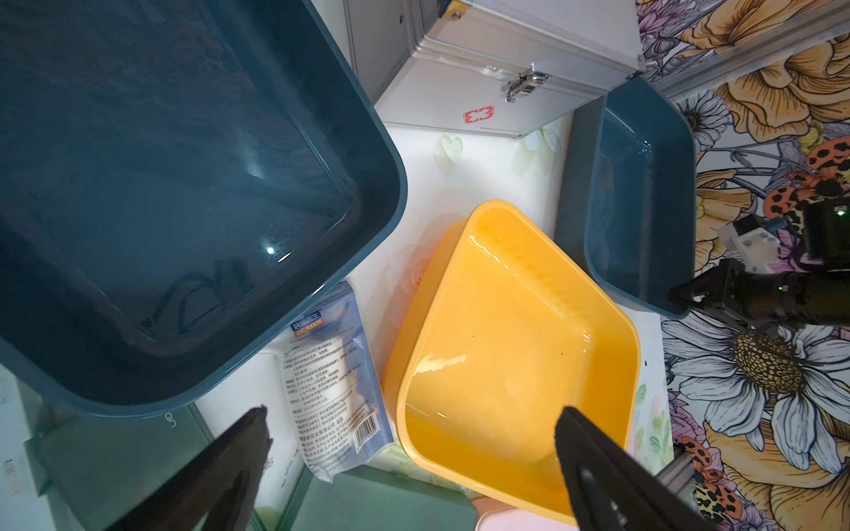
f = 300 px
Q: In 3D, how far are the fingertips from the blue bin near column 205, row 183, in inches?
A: ~9.8 inches.
